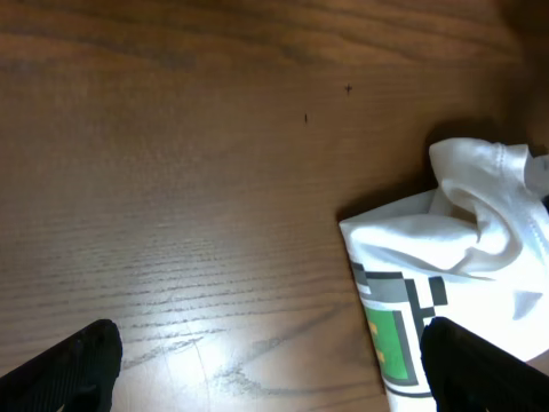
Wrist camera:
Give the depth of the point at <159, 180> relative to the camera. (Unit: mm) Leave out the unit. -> 234
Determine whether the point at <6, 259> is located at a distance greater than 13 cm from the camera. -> yes
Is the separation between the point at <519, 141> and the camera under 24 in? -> yes
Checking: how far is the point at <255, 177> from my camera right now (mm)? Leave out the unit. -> 253
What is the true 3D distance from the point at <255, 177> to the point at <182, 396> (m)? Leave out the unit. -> 0.166
